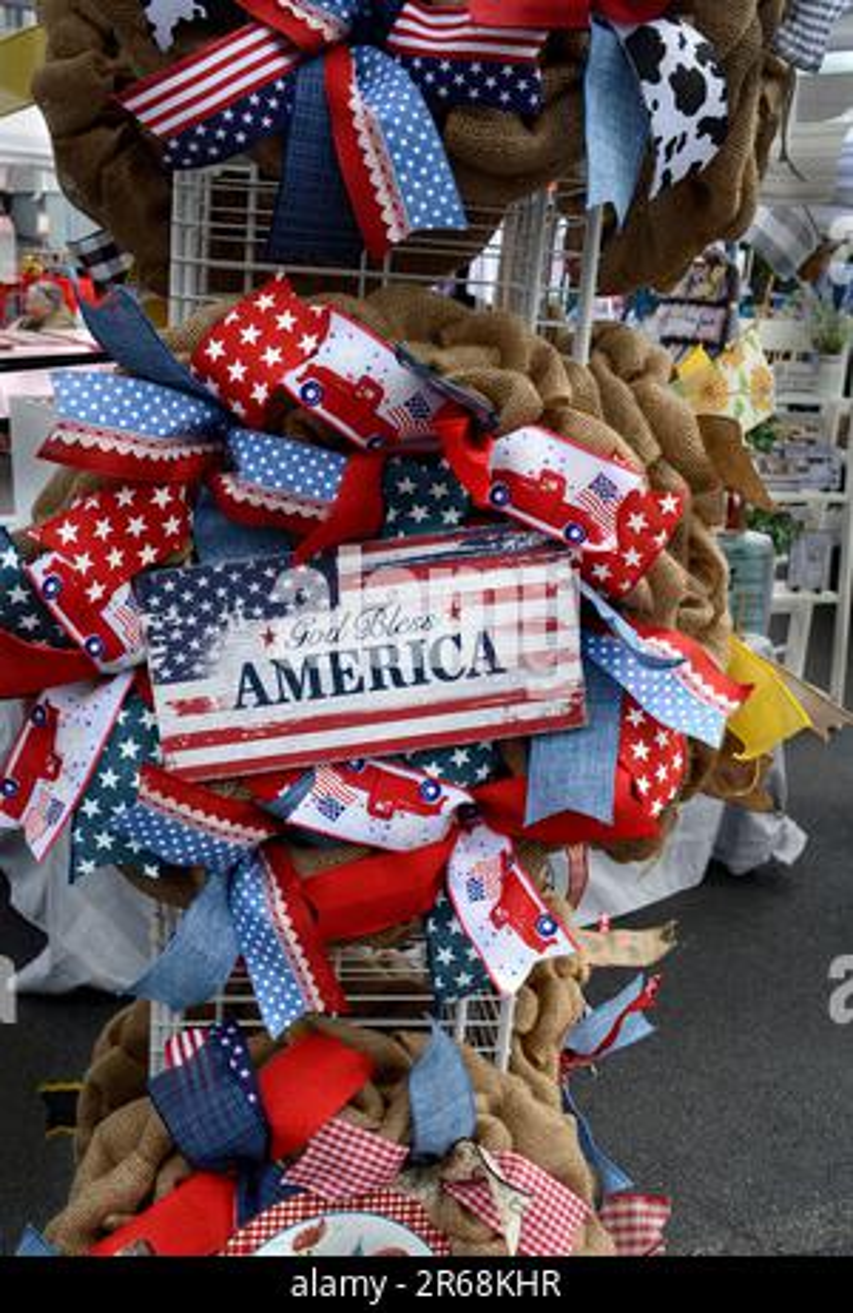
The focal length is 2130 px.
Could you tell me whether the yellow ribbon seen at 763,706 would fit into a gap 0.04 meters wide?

no

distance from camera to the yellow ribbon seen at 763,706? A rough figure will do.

1.7 meters

